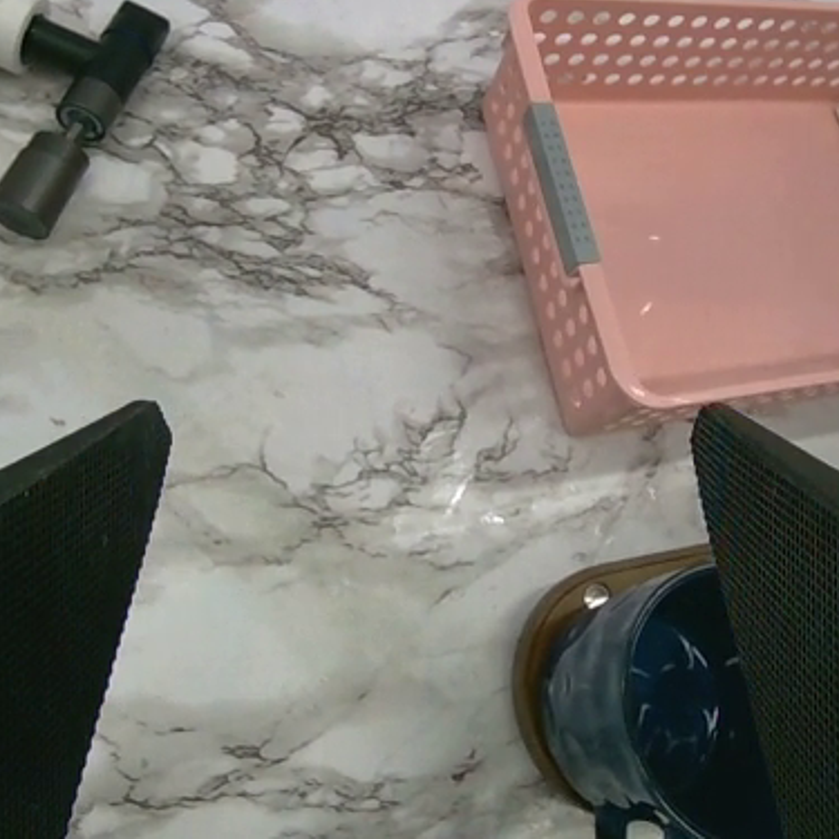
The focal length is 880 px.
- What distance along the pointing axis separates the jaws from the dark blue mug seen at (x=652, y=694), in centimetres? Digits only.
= 2.7
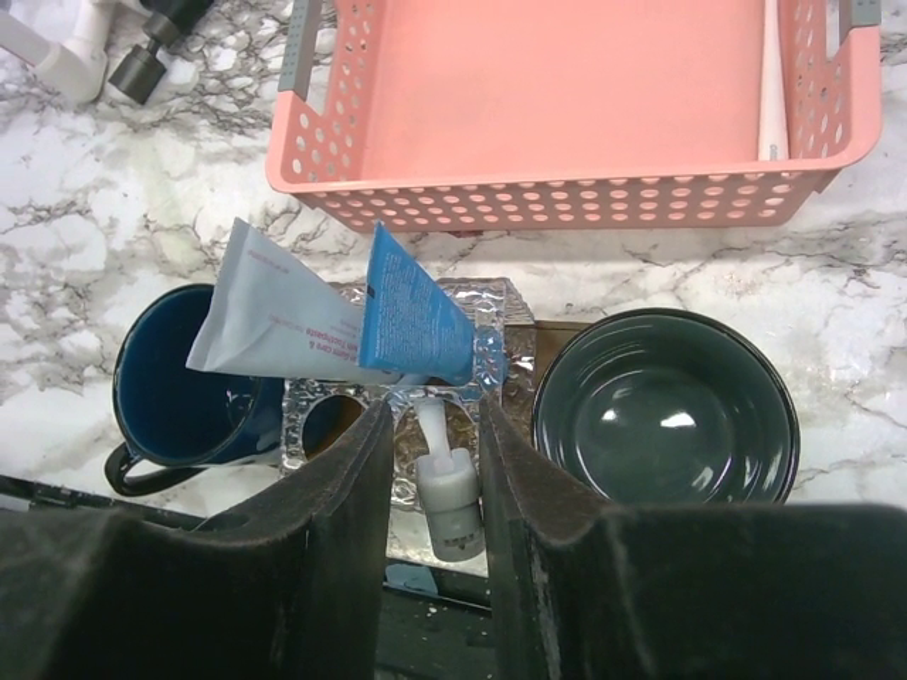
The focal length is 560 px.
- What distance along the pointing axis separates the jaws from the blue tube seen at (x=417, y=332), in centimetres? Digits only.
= 4.5
